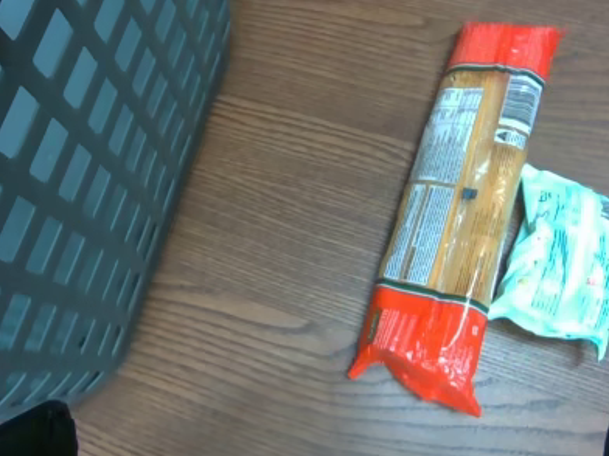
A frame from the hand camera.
To decrease the gap between the teal packet at <555, 297> and the long orange-red package by moving only the teal packet at <555, 297>, do I sweep it left or right in the image?
A: right
B: left
B
For the teal packet at <555, 297> to come early in a sideways sweep across the picture, which side should the sweep start on, right or left?
A: right
B: left
A
